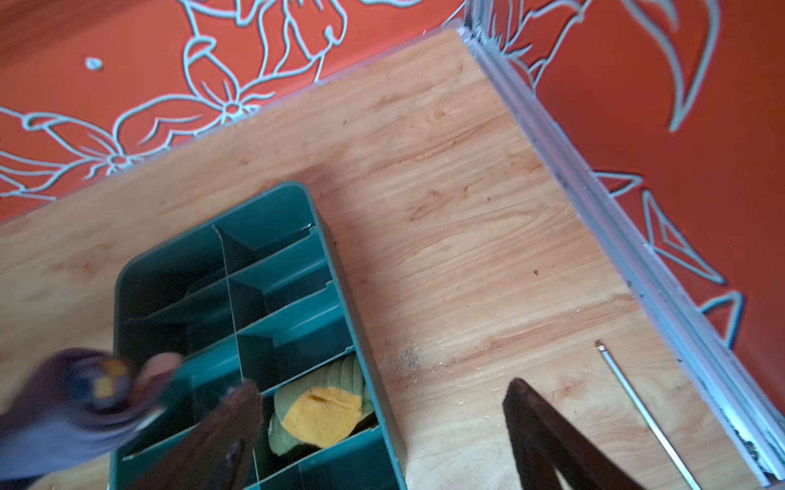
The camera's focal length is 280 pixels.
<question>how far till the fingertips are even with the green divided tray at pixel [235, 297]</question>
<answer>approx. 18.3 centimetres</answer>
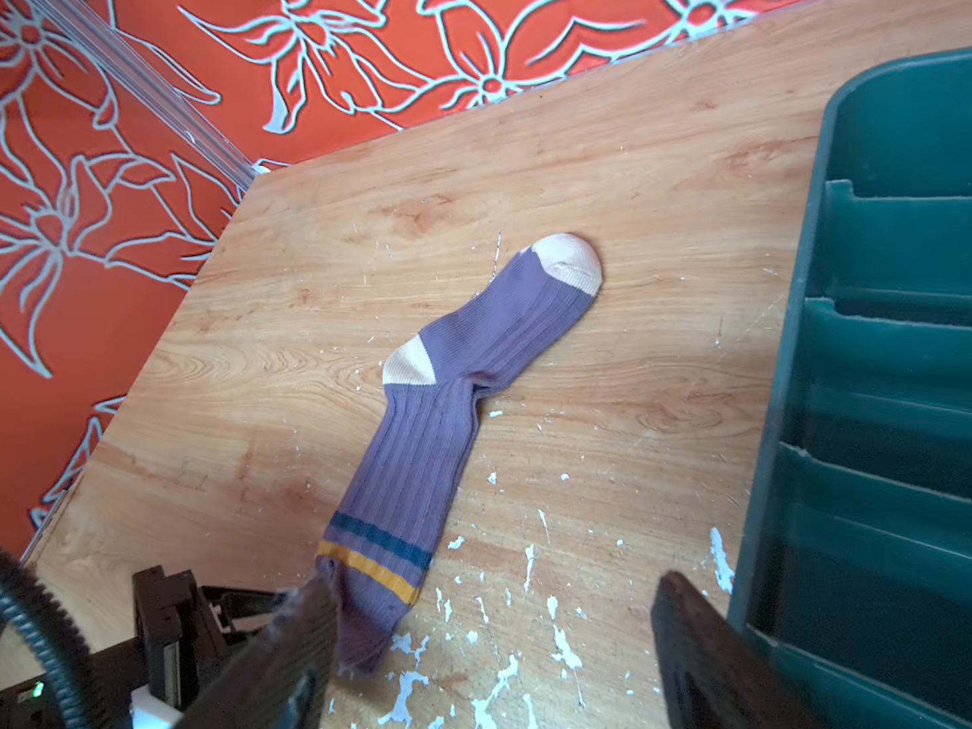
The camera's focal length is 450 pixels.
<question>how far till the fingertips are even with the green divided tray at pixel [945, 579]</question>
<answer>approx. 5.9 centimetres</answer>
